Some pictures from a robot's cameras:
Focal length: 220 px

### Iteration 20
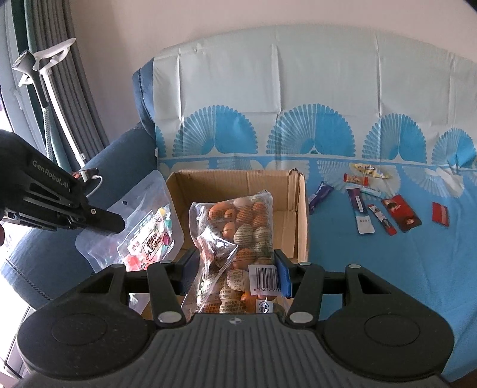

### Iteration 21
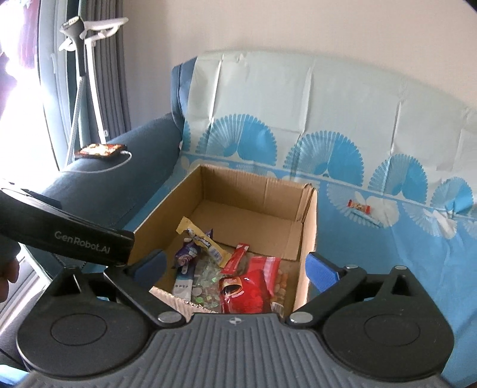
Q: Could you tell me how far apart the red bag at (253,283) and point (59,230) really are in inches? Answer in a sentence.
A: The segment joining the red bag at (253,283) and point (59,230) has a length of 12.2 inches.
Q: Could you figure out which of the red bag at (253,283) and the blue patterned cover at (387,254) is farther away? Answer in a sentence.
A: Of the two, the red bag at (253,283) and the blue patterned cover at (387,254), the farther is the blue patterned cover.
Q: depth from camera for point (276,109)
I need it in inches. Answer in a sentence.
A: From the lens, point (276,109) is about 26.4 inches away.
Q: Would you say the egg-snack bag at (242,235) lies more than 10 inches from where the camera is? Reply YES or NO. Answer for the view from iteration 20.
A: NO.
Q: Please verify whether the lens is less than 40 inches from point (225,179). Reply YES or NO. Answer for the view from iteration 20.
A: YES.
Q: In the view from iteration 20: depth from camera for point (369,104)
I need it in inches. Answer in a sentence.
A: Point (369,104) appears at a camera distance of 21.4 inches.
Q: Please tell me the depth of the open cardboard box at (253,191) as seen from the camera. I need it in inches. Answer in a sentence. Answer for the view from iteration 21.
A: In camera coordinates, the open cardboard box at (253,191) has a depth of 20.9 inches.
